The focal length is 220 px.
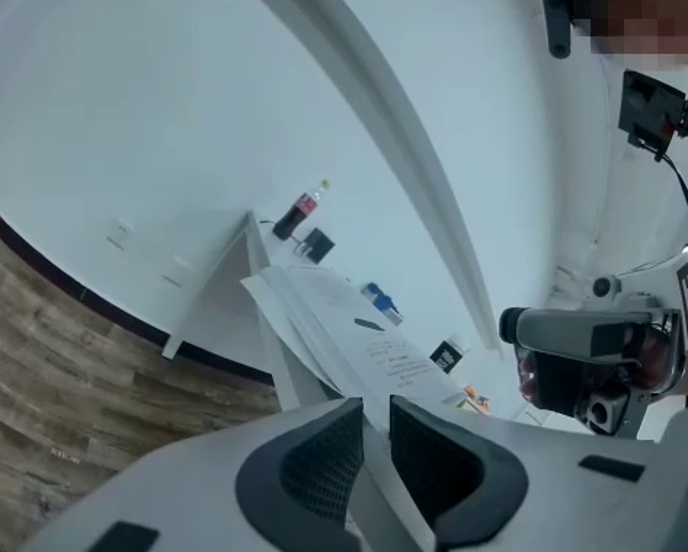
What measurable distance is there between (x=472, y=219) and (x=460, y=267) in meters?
0.524

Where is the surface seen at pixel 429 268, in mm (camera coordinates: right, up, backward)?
(599, 55, -1468)

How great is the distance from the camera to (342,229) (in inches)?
42.22

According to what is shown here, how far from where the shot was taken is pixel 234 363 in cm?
108.2

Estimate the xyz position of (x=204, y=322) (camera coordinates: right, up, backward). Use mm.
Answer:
(-654, -209, -939)

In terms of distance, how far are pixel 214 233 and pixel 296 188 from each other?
0.379m

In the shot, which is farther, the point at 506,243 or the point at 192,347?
the point at 506,243

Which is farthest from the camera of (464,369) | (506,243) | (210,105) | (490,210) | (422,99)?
(464,369)

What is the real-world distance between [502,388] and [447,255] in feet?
10.039

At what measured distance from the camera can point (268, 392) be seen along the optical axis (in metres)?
1.166

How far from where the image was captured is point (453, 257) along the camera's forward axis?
1.540 metres

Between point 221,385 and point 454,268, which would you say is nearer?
point 221,385

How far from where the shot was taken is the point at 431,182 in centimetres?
114.2

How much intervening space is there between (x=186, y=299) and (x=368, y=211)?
3.089 feet

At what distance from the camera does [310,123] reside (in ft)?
2.654

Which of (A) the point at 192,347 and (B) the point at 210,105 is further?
(A) the point at 192,347

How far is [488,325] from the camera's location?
2314 mm

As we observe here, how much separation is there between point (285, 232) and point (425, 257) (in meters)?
0.998

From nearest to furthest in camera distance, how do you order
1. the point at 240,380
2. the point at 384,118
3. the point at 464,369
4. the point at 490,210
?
the point at 384,118 < the point at 240,380 < the point at 490,210 < the point at 464,369

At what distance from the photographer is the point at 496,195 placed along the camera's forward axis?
124.1 centimetres

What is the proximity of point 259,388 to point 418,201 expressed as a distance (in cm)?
140.8

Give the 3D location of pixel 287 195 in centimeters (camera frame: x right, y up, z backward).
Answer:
(-24.1, 33.7, -90.1)

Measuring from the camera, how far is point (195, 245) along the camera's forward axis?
2.670 ft
